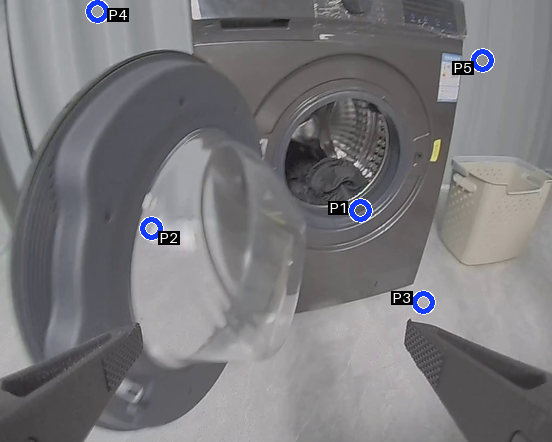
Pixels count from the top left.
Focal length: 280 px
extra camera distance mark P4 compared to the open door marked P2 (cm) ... 48
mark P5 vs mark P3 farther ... mark P5
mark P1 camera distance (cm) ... 69
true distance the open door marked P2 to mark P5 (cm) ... 174
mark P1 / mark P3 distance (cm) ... 43
